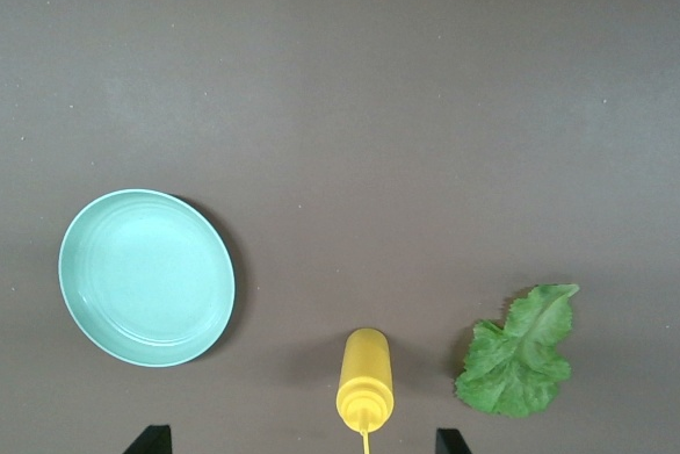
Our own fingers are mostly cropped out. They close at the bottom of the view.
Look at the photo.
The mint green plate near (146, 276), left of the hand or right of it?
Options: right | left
left
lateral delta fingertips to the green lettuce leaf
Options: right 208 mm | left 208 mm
right 208 mm
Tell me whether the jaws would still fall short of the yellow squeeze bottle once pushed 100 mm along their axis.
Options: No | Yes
Yes
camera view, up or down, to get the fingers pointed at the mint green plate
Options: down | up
up
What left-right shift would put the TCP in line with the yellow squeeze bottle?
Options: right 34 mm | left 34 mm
right 34 mm
